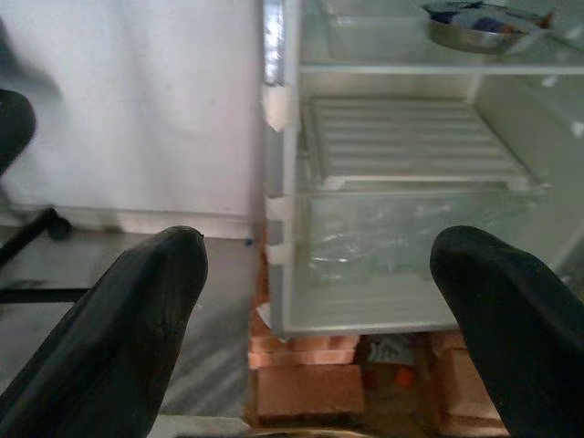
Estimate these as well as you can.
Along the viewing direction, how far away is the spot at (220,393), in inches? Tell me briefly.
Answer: From where the picture was taken, the spot at (220,393) is about 30.2 inches away.
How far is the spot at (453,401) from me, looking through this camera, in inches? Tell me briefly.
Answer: From where the picture was taken, the spot at (453,401) is about 24.0 inches away.
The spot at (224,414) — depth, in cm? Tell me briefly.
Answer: The range from the camera to the spot at (224,414) is 73.9 centimetres.
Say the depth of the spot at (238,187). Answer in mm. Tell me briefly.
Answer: Looking through the camera, the spot at (238,187) is about 936 millimetres away.
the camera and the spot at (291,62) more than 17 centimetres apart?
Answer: yep
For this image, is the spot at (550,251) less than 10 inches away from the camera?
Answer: nope
